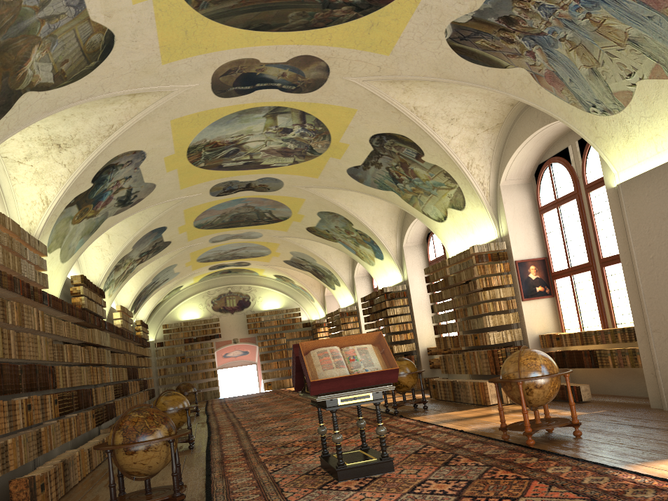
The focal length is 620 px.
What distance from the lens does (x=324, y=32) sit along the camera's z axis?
1134 cm

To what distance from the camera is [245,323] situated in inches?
1535

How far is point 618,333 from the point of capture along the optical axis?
39.4 ft

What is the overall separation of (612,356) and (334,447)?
228 inches

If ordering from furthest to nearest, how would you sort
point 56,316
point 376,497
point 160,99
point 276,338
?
point 276,338 → point 56,316 → point 160,99 → point 376,497

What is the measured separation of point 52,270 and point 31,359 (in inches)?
181

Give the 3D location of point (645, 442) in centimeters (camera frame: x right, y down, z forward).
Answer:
(415, 256, 823)

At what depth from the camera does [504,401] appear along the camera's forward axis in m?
14.3

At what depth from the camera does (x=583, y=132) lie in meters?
11.3

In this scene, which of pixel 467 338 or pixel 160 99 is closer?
pixel 160 99

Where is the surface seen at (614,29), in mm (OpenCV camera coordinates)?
(4155, -3269, 9324)

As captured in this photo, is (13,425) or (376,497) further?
(13,425)

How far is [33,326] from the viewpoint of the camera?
11.4 metres

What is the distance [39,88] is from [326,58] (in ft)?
17.4

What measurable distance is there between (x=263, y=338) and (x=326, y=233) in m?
14.5

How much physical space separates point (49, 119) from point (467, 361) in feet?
36.9

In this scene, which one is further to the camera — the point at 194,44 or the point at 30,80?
the point at 194,44

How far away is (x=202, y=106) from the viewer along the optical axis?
1351 cm

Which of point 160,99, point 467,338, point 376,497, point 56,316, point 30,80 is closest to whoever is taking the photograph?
point 376,497

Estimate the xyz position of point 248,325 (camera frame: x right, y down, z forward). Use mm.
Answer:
(-5275, 4631, 38205)

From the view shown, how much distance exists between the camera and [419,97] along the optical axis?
1369 cm

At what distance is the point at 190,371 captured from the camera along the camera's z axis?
3699 cm

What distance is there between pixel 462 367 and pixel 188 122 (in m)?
9.33
